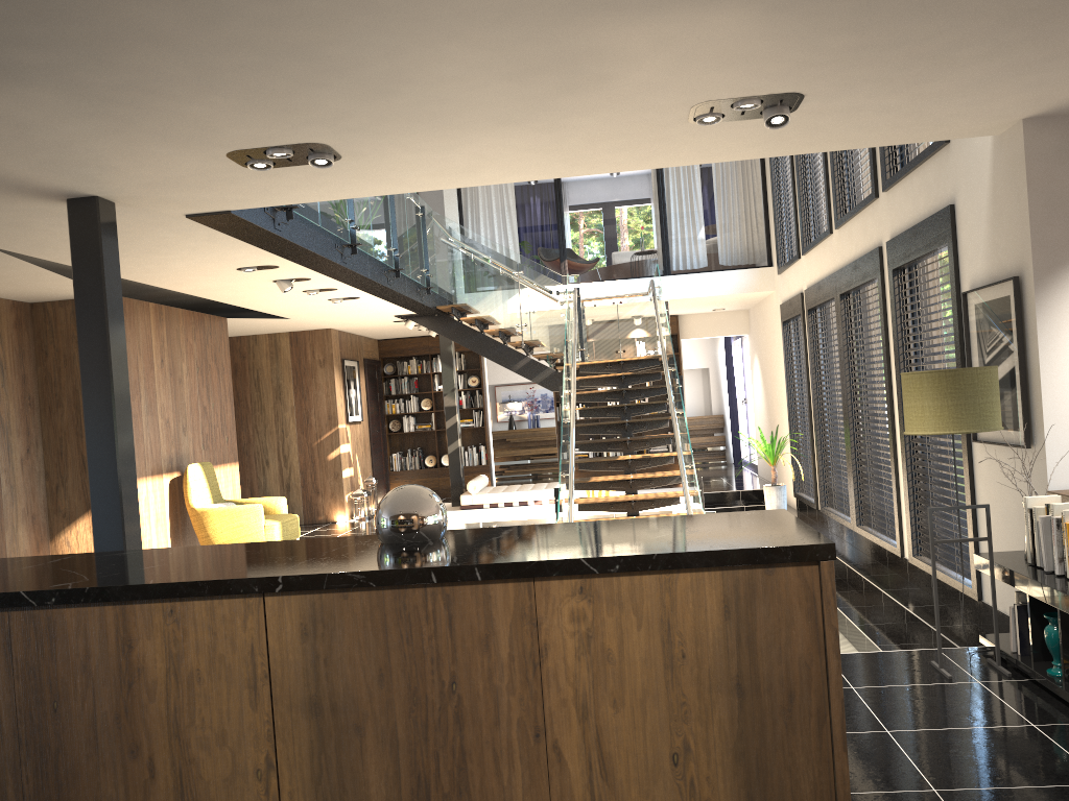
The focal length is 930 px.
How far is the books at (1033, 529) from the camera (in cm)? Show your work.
Endpoints: (1038, 494), (1041, 568)
True size ≈ 35.1 cm
Size in the image = √((1041 - 1038)² + (568 - 494)²) = 74 px
Depth = focal length × true size / size in the image = 930 × 35.1 / 74 = 441.1 cm
